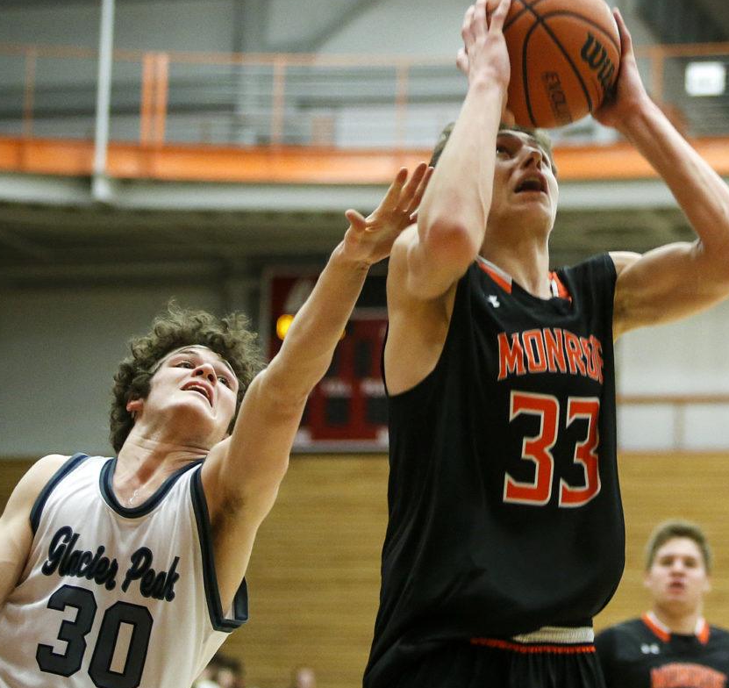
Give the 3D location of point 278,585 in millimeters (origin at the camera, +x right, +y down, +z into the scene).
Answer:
(-1053, 2958, 17068)

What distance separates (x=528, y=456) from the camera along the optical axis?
114 inches

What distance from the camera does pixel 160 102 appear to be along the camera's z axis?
16.5m

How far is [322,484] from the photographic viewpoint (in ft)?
57.0

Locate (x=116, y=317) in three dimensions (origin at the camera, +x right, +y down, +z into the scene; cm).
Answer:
(-339, -36, 1918)

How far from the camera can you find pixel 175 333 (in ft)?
14.3

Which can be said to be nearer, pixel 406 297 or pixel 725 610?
pixel 406 297

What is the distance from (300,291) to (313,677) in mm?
4846

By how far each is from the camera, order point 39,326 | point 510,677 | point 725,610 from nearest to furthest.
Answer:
1. point 510,677
2. point 725,610
3. point 39,326

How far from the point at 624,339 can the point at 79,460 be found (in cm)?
1381

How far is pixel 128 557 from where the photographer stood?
3727mm

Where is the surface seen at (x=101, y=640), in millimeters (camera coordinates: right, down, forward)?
(-689, 775, 3655)

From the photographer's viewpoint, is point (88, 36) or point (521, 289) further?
point (88, 36)

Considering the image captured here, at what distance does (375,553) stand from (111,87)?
783 cm

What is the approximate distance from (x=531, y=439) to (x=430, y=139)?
15.5 m

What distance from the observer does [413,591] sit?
2885 mm

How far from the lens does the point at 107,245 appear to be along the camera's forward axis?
19262 millimetres

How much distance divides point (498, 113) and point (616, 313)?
62 centimetres

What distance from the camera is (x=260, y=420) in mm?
3591

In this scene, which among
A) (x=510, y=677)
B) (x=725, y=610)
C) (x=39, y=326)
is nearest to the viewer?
(x=510, y=677)

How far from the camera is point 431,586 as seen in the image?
286cm

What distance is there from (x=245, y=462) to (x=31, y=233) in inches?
628

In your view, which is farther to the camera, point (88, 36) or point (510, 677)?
point (88, 36)
